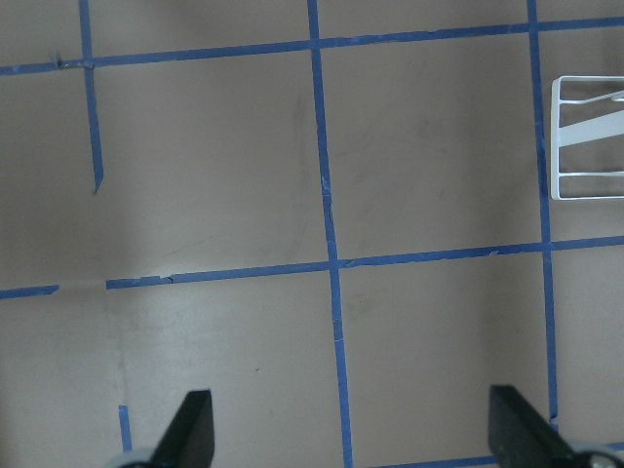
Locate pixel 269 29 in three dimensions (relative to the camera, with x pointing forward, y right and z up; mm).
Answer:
(483, -47, 218)

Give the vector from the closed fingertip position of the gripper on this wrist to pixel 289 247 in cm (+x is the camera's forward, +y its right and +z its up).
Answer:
(33.8, -3.9, 4.3)

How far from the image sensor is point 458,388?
0.512 meters

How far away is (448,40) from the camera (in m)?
0.487

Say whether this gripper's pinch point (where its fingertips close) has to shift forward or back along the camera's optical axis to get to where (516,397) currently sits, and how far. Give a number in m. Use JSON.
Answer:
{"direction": "back", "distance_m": 0.027}

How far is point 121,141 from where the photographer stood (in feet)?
1.599

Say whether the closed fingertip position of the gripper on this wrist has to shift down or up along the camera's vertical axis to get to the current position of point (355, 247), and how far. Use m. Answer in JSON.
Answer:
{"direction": "up", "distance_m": 0.043}

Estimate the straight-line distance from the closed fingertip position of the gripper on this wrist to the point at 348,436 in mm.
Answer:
393

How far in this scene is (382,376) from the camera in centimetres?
51.0

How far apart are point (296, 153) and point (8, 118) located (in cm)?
31.1

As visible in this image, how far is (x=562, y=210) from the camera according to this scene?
501 mm

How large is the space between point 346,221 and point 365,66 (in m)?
0.168

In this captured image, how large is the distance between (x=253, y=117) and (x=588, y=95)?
36.6cm

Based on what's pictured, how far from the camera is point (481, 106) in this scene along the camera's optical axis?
492 mm

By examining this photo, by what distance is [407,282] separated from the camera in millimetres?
503

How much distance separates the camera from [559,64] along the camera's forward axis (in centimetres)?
49.1

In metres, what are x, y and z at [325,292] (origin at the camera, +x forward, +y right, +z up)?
(0.502, 0.012, -0.064)

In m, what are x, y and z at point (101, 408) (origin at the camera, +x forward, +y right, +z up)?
(0.506, -0.237, -0.195)

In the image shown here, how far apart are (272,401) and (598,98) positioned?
1.603ft

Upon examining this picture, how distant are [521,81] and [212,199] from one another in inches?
14.14

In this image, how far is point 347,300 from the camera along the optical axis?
0.503 m

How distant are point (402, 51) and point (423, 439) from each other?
1.417 feet
